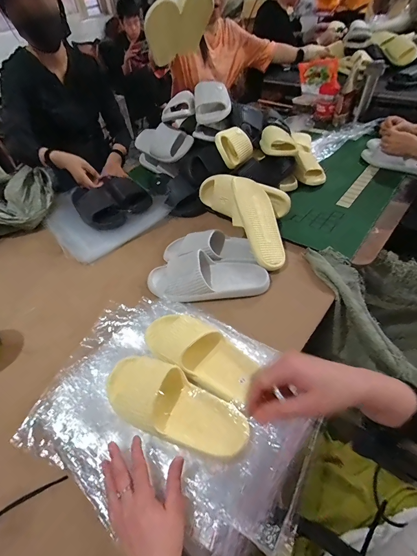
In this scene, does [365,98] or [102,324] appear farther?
[365,98]

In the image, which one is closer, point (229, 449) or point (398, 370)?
point (229, 449)

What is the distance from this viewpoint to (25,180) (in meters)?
0.95

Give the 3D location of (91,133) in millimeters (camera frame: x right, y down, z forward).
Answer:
(-539, -667, 1297)

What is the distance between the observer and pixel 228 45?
1.53 meters

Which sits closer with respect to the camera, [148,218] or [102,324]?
[102,324]

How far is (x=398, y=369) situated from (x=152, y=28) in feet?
3.90

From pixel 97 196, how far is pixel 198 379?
69.7cm

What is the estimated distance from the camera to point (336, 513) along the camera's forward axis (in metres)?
0.47

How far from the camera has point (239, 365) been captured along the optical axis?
520 millimetres

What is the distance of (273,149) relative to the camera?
90.1 centimetres

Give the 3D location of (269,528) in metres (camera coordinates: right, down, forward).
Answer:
(0.082, 0.334, 0.375)

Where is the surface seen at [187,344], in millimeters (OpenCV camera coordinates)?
(-38, 120, 505)

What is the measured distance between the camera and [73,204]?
977 mm

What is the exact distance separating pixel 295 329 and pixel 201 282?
288mm

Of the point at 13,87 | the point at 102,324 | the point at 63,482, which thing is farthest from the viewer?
the point at 13,87

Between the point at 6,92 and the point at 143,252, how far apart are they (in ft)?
2.68

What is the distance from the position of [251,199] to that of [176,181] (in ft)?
0.97

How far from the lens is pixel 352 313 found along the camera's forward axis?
0.66 metres

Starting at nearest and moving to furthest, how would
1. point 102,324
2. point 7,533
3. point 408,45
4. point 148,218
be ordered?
point 7,533 → point 102,324 → point 148,218 → point 408,45

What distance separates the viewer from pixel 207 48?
1.47 metres

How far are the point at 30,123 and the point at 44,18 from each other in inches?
13.17

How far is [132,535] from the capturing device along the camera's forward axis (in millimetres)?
336
